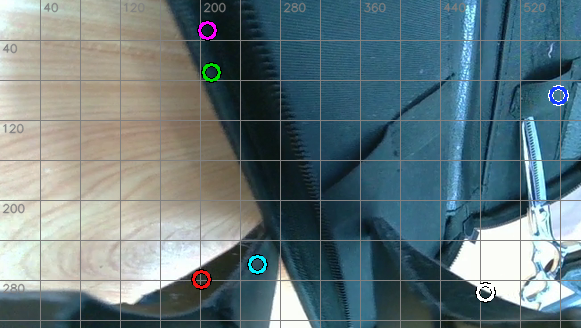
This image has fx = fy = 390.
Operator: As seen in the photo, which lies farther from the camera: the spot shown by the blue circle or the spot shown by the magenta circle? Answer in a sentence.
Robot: In this photo, of the spot shown by the blue circle and the spot shown by the magenta circle, the more distant one is the spot shown by the blue circle.
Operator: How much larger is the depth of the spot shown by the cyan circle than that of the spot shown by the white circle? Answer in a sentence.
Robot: From the camera, the spot shown by the cyan circle is more distant than the spot shown by the white circle by 22 mm.
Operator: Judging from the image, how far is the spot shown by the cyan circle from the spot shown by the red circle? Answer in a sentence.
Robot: A string stretched from the spot shown by the cyan circle to the spot shown by the red circle would measure 16 mm.
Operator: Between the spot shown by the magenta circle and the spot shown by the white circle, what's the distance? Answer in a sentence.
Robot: The spot shown by the magenta circle and the spot shown by the white circle sit about 78 mm from each other.
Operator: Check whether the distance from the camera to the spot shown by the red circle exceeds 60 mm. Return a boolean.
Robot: true
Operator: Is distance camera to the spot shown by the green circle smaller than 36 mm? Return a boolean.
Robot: false
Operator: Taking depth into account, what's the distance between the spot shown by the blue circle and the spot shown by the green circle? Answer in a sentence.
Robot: As the crow flies, the spot shown by the blue circle to the spot shown by the green circle is 175 mm.
